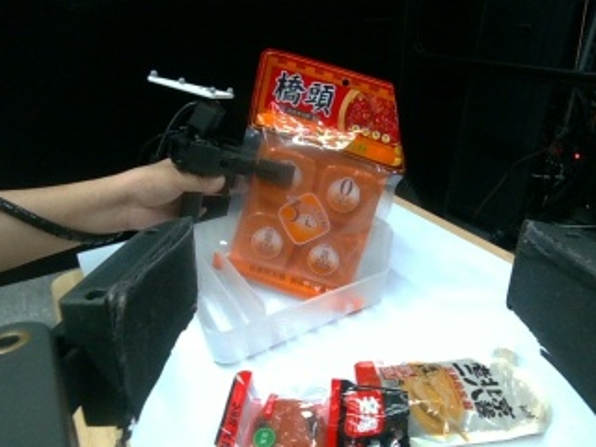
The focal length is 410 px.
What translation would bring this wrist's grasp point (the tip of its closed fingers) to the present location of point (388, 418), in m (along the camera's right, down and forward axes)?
(0.060, 0.151, 0.211)

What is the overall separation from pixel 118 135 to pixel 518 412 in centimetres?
125.2

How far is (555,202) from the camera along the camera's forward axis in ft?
5.906

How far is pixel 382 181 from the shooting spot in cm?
44.7

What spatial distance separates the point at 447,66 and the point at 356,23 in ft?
1.184

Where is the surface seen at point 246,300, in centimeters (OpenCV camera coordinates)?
(-5.6, 8.6, 45.3)

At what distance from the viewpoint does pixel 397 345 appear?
0.422 meters

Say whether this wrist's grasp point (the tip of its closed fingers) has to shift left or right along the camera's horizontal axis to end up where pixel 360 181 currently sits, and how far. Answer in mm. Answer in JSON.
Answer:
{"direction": "right", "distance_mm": 56}

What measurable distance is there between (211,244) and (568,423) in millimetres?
393

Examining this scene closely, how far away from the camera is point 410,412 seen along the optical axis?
334mm

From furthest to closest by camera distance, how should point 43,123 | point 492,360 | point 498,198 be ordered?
point 498,198, point 43,123, point 492,360

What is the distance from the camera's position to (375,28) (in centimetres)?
149.0

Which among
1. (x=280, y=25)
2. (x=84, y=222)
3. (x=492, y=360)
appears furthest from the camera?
(x=280, y=25)

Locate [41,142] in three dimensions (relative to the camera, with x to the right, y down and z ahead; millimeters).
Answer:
(-732, -232, 1177)

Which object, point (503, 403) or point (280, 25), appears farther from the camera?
point (280, 25)

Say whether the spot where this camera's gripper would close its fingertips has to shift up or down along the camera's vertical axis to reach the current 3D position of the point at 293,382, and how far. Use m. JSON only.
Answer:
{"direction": "down", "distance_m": 0.144}

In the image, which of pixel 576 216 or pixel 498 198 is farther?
pixel 576 216

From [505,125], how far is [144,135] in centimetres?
129.3

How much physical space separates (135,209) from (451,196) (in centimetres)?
157.9

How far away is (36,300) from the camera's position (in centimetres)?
144.4

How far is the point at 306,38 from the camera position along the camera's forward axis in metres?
1.388

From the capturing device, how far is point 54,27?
3.519 feet

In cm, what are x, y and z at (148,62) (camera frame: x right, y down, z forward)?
(-44.1, -47.5, 120.5)

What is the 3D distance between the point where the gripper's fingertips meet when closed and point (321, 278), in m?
0.367

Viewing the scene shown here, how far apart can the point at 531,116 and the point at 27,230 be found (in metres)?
1.573

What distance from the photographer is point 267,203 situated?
0.462 m

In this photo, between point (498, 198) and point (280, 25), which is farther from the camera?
point (498, 198)
